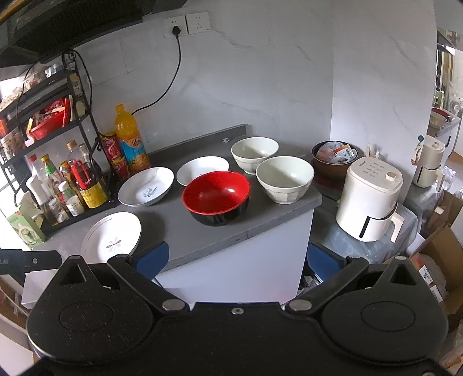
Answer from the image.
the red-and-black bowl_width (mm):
166
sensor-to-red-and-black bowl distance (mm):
583
